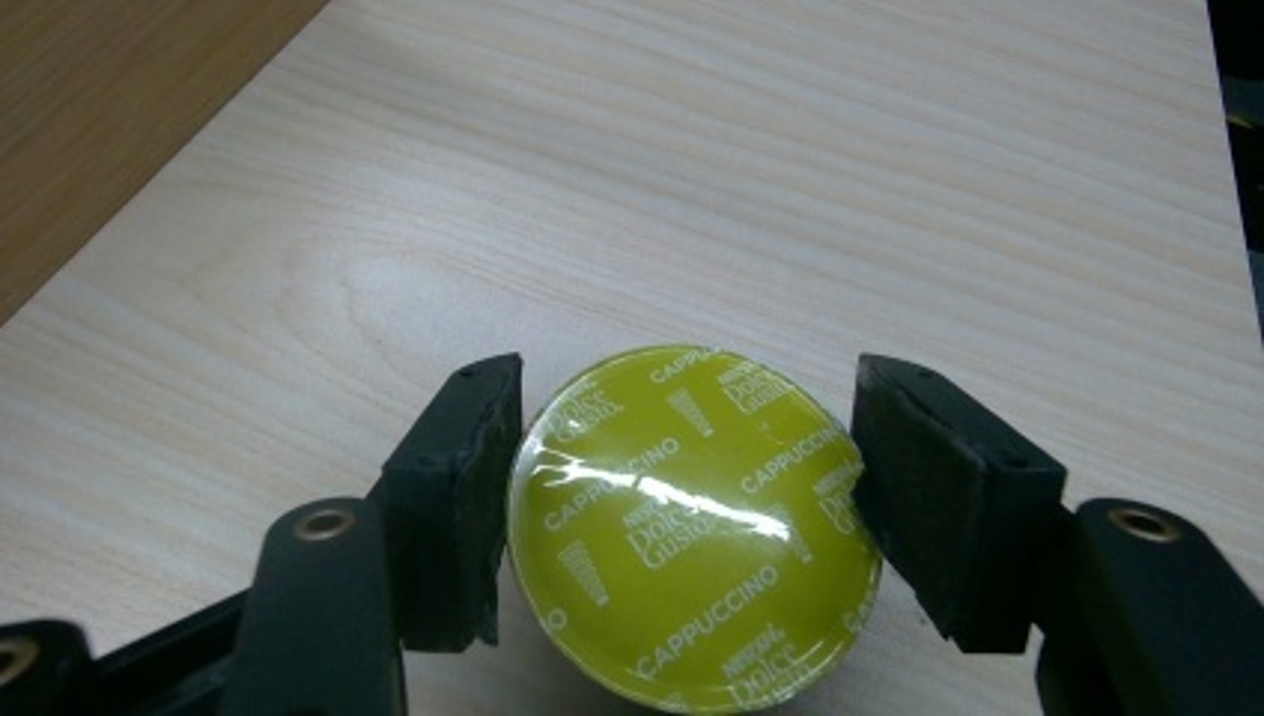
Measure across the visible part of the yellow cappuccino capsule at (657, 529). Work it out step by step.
True size ~ 4.2 cm
Endpoints: (511, 529), (863, 529)
Apparent size = 863 - 511 = 352 px
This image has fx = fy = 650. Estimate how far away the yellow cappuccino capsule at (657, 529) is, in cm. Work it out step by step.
Depth = focal length * true size / apparent size = 650 * 4.2 / 352 = 7.8 cm
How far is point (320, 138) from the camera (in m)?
0.162
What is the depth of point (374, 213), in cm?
15.3
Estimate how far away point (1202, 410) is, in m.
0.148
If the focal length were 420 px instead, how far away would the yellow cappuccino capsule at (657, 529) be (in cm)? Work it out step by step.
Depth = focal length * true size / apparent size = 420 * 4.2 / 352 = 5.0 cm
